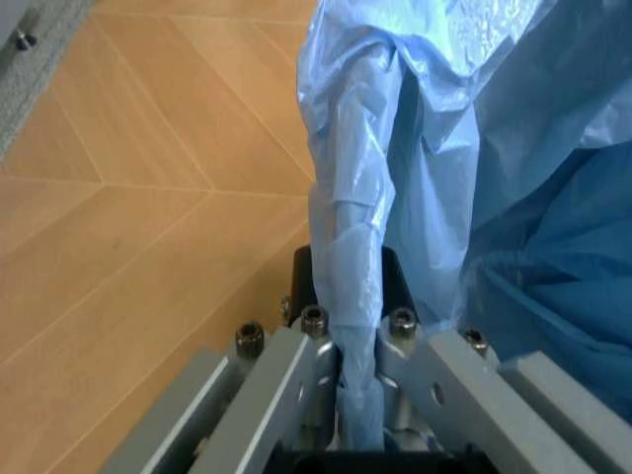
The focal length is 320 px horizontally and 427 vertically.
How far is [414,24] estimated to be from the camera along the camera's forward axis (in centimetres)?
8.3

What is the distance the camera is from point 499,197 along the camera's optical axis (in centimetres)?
17.8

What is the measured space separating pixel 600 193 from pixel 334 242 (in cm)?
16.0

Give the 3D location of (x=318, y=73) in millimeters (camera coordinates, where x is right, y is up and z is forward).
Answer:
(2, 37, 94)

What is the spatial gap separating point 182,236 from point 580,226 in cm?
50.6

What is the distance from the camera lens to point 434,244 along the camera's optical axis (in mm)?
160

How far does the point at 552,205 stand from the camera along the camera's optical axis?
0.581 ft

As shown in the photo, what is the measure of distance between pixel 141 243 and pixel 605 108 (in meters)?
0.56

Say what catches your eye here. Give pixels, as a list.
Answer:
- crinkled light blue plastic liner (359, 248)

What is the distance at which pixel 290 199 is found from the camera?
55.9 cm

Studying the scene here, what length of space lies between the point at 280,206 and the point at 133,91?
1.265 feet

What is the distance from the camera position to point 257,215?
54.6 cm

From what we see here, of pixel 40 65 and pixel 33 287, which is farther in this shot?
pixel 40 65

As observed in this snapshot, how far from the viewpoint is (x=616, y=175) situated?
0.15 m

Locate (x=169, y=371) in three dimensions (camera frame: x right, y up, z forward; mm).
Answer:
(-197, -136, 440)

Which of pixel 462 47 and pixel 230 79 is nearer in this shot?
pixel 462 47

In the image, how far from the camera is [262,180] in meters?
0.58
